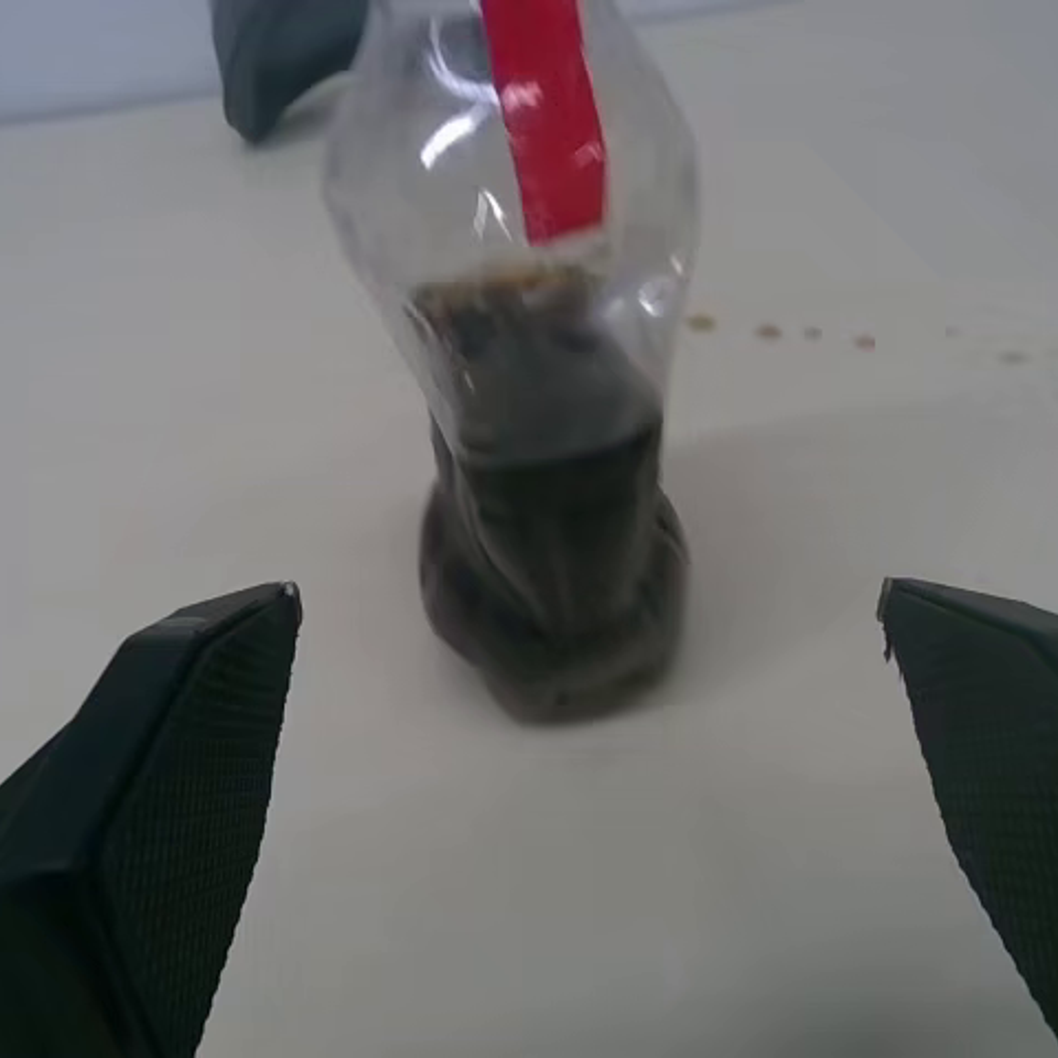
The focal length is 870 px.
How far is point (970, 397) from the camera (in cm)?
24.4
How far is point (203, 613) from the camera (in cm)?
8.5
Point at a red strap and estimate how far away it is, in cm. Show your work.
Position in the image: (534, 34)
Endpoints: (505, 123), (596, 106)
Span in the image = √((596 − 505)² + (123 − 106)²) = 93 px
True span ≈ 1.2 cm
Depth = focal length × true span ÷ span in the image = 870 × 1.2 ÷ 93 = 11.2 cm
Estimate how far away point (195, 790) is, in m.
0.071
